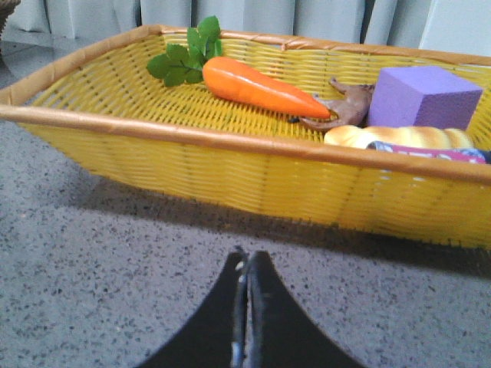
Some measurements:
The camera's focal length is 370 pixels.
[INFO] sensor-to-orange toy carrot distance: 0.381 m.
